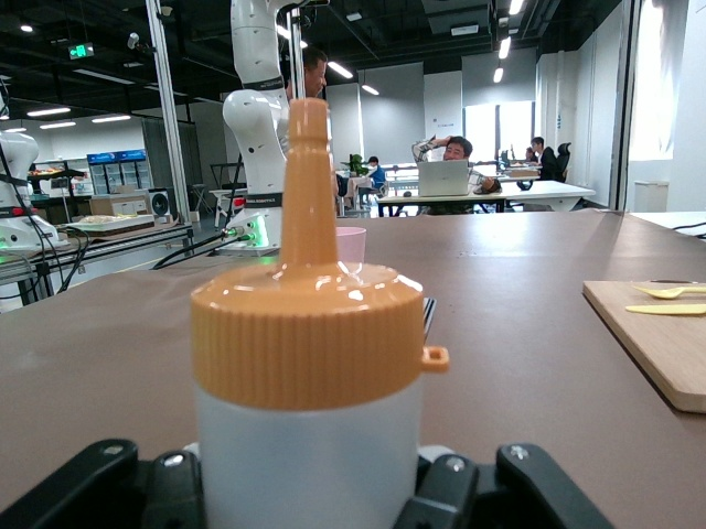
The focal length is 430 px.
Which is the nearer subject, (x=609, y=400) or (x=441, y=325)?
(x=609, y=400)

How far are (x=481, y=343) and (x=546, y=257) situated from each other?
0.483 m

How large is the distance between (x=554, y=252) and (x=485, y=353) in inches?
21.57

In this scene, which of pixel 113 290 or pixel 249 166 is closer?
pixel 113 290

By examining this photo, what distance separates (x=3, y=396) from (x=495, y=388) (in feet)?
1.531

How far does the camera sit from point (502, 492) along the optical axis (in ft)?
0.322

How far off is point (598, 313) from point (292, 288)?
1.828 feet

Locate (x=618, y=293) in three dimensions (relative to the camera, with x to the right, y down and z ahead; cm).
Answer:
(34.4, 3.6, 55.6)

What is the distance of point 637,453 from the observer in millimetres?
281

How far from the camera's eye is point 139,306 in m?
0.679

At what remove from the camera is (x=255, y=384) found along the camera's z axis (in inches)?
3.08

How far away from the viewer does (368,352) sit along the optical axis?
8.0 centimetres

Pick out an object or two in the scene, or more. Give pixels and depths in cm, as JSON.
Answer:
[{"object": "bottle", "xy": [310, 365], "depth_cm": 7.7}]

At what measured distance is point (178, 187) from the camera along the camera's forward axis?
6.456ft

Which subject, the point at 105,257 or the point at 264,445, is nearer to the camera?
the point at 264,445

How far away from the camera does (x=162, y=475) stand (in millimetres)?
105

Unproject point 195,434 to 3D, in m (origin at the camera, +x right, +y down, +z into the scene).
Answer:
(-0.125, 0.131, 0.331)

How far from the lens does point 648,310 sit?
0.483m
